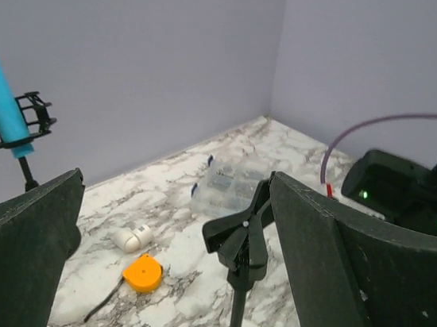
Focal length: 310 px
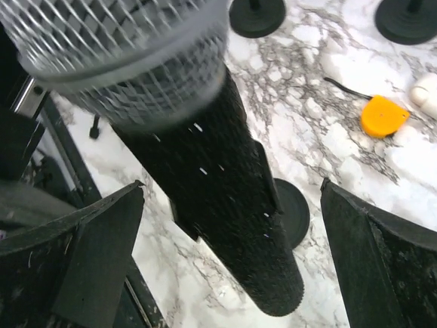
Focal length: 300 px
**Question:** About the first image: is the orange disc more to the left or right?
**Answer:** left

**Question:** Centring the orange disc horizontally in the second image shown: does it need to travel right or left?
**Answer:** left

